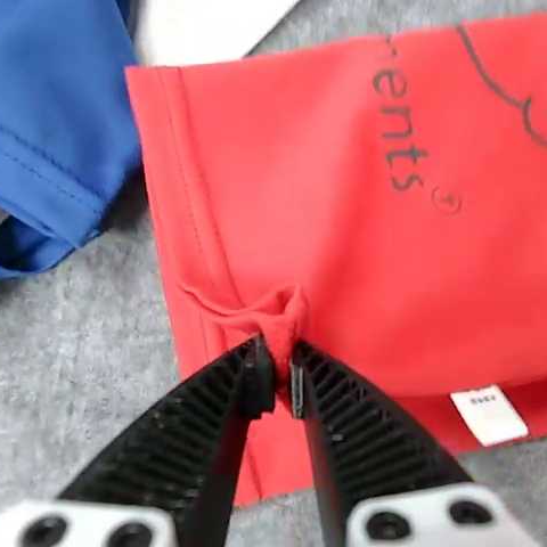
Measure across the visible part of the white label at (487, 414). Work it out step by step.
True span ~ 1.6 cm
Opposite edges: (468, 427), (508, 402)
Span in pixels = sqrt((508 - 468)**2 + (427 - 402)**2) = 47 px
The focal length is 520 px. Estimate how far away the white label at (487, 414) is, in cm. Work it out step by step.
Depth = focal length * true span / span in pixels = 520 * 1.6 / 47 = 17.7 cm
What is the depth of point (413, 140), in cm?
16.9
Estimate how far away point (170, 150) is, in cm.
16.7
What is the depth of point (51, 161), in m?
0.165
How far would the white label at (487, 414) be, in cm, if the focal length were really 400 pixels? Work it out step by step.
Depth = focal length * true span / span in pixels = 400 * 1.6 / 47 = 13.6 cm
